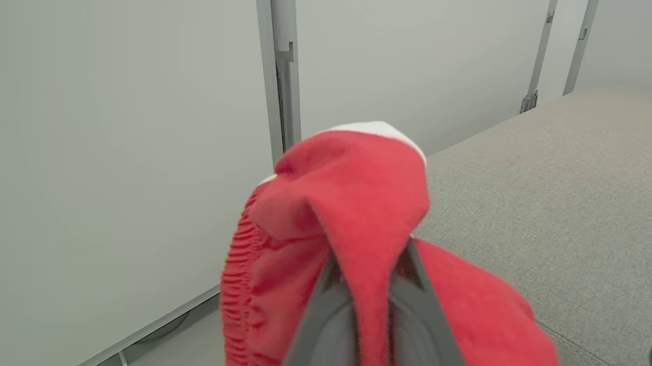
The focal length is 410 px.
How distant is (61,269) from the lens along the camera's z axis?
60.8cm

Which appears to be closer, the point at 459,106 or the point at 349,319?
the point at 349,319

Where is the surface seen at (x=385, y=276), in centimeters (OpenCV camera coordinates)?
(1.1, 1.8, 7.5)

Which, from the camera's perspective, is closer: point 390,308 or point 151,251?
point 390,308

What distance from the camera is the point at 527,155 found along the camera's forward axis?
62.8 cm

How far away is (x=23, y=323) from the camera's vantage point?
23.57 inches

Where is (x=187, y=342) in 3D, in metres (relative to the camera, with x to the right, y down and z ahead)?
(-0.260, 0.305, 0.798)

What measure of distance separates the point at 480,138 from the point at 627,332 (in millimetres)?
461

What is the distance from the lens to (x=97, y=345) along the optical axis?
68.6 cm

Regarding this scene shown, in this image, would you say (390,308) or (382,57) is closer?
(390,308)

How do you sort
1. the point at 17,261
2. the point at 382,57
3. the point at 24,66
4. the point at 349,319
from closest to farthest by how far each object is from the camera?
the point at 349,319, the point at 24,66, the point at 17,261, the point at 382,57

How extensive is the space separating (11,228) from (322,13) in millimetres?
568

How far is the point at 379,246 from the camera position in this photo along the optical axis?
0.08 metres

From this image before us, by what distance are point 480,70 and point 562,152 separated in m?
0.60

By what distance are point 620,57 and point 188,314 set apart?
139.0cm

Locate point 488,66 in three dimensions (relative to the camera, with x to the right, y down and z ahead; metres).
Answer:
(0.479, -0.347, 1.160)

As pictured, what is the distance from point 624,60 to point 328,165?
1435 mm

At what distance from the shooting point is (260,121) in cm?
75.1

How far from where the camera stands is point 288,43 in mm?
732

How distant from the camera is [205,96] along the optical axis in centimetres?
66.7

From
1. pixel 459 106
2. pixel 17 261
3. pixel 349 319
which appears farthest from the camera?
pixel 459 106

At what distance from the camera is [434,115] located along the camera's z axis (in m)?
1.09

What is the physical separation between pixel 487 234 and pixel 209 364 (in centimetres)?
56.2
